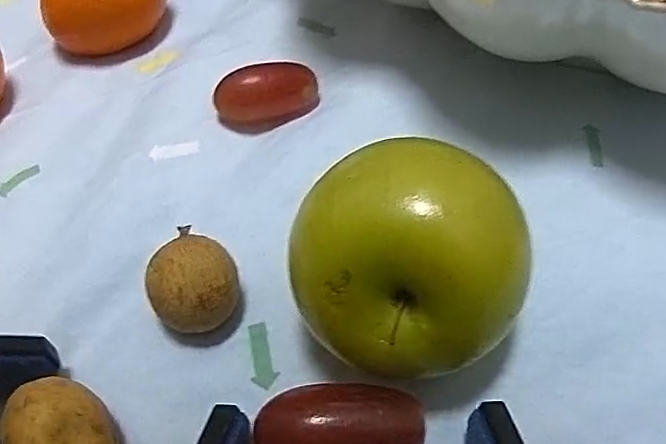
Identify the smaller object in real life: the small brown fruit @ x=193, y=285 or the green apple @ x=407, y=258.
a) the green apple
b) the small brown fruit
b
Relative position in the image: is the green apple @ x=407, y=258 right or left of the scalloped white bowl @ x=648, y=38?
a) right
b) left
b
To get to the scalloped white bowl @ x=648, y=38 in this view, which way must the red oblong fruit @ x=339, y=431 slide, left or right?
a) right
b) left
a
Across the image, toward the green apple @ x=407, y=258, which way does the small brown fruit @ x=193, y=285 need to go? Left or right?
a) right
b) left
a
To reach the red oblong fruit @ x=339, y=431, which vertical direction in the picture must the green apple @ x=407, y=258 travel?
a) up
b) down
b
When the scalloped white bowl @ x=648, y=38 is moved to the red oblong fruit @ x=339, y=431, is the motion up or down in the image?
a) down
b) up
a
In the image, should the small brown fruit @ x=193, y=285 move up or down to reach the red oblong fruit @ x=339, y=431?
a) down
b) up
a
